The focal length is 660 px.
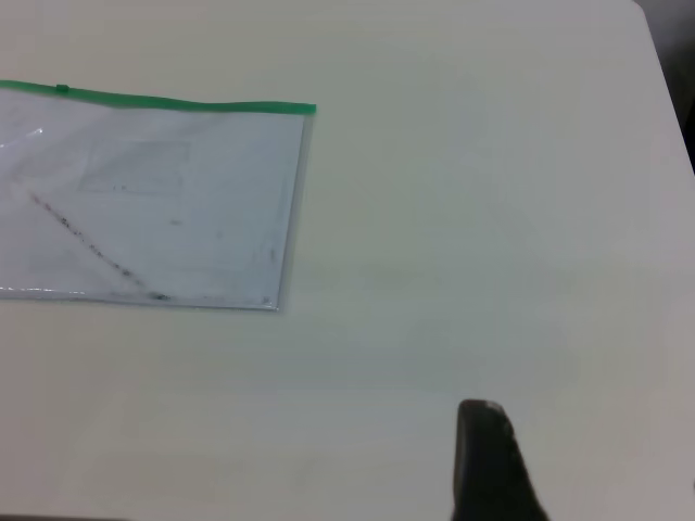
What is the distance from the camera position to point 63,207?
0.59m

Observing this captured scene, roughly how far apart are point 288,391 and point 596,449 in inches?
8.84

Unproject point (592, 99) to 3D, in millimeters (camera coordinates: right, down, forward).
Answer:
(239, -159, 635)

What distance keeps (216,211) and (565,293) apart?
30.1 cm

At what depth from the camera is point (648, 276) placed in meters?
0.53

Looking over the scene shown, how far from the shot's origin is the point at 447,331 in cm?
51.8

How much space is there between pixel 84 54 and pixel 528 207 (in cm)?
47.6

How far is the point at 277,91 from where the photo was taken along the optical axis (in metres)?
0.65

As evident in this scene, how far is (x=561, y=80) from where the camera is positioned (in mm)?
649

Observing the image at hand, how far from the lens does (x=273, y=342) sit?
20.43 inches

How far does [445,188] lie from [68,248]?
330 millimetres

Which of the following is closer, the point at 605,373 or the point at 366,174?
the point at 605,373

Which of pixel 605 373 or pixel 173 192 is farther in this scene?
pixel 173 192

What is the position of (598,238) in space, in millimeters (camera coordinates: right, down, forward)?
(214, -23, 555)

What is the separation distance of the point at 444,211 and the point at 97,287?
29.9 centimetres

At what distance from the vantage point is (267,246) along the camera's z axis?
22.04 inches

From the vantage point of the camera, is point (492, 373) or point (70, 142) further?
point (70, 142)

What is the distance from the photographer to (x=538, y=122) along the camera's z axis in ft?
2.04

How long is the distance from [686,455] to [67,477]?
1.425ft

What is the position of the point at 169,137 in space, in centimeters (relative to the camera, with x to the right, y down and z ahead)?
(-16.2, -12.2, 62.7)

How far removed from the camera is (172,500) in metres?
0.46
